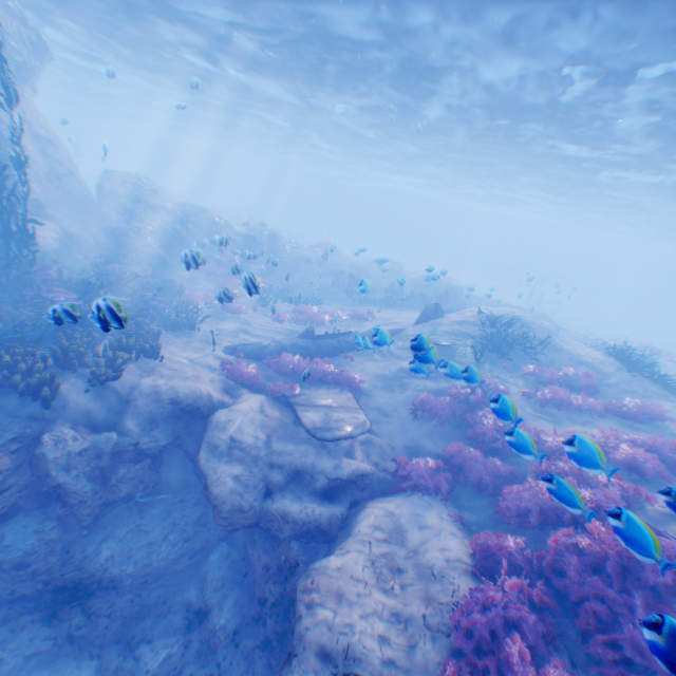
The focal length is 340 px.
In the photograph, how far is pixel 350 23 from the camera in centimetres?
1306

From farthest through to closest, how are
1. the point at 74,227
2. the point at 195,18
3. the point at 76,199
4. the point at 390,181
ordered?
the point at 390,181
the point at 76,199
the point at 74,227
the point at 195,18

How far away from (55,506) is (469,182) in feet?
151

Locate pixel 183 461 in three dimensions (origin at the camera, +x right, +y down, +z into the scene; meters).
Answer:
(-4.45, 3.54, 9.73)

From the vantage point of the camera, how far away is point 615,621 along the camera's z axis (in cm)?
539

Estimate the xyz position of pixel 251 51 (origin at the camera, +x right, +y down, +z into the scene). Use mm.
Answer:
(-4473, -14901, 17562)

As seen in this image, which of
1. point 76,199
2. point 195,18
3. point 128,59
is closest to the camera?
point 195,18

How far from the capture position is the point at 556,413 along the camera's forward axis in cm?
1113

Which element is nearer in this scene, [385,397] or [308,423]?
[308,423]

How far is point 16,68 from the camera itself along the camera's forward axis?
16750 mm

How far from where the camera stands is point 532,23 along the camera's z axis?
10.8 m

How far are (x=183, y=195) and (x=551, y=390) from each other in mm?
43602

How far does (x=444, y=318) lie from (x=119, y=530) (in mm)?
14859

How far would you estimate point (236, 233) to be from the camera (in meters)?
23.9

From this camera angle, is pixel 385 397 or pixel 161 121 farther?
pixel 161 121

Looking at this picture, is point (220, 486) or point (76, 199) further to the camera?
point (76, 199)

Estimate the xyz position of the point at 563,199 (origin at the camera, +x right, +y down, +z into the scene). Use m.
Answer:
(25.56, -15.74, 38.31)

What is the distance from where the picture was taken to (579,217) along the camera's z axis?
49.0m

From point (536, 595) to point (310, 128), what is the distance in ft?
118

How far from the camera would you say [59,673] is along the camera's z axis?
8.03 m

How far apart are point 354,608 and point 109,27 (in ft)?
93.5

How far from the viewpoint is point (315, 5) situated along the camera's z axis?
40.7 feet

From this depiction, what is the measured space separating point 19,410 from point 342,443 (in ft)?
25.8
